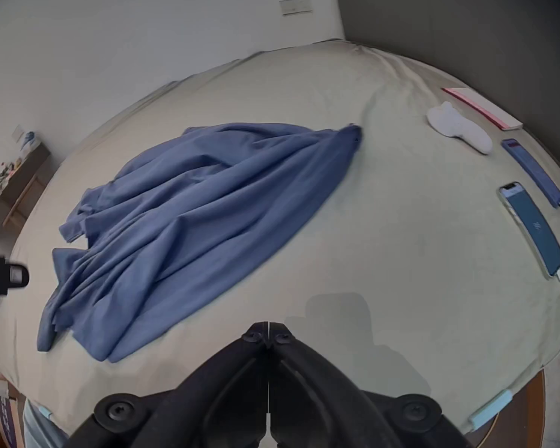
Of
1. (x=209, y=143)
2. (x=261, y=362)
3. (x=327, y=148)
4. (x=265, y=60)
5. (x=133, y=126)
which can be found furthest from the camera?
(x=265, y=60)

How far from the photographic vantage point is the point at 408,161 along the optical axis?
0.843 feet

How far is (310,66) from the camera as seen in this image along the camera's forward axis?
597 mm

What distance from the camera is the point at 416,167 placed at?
249 mm

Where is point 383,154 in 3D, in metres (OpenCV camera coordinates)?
(0.148, -0.101, 0.274)

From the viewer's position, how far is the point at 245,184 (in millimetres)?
244

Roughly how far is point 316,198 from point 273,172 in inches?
2.28

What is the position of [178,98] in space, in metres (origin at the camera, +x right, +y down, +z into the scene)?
(-0.397, -0.511, 0.700)

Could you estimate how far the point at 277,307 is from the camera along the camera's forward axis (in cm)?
18.0

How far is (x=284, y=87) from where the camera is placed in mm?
493

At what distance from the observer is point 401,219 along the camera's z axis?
0.682 feet

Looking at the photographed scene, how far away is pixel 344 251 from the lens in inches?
7.86

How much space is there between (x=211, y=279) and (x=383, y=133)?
33.0 cm

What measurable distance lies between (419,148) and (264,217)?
260 millimetres

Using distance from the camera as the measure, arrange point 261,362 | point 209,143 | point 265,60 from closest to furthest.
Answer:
point 261,362, point 209,143, point 265,60

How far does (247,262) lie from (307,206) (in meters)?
0.088

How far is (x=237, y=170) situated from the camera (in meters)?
0.242

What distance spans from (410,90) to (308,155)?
1.333 ft

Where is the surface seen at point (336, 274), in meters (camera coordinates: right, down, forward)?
(0.052, 0.046, 0.188)

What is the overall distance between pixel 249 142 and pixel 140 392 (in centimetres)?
33.6

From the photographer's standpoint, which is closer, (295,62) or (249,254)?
(249,254)

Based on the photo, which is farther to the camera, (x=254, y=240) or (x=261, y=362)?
(x=254, y=240)

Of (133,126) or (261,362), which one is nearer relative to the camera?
(261,362)
